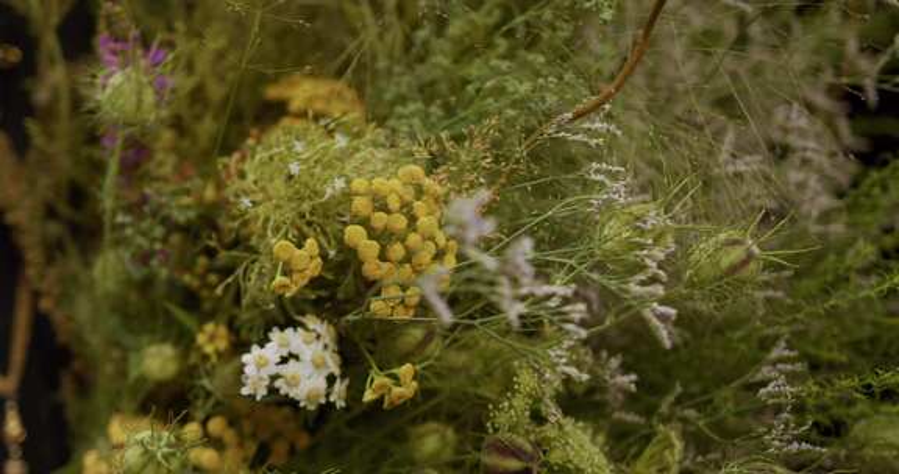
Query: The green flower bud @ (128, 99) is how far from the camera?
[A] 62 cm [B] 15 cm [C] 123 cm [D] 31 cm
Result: A
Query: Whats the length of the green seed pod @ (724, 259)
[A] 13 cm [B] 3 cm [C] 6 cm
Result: B
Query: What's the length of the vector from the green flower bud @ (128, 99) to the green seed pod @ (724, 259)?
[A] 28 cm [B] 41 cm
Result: A
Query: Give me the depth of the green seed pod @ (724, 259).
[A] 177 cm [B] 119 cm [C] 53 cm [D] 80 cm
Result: C
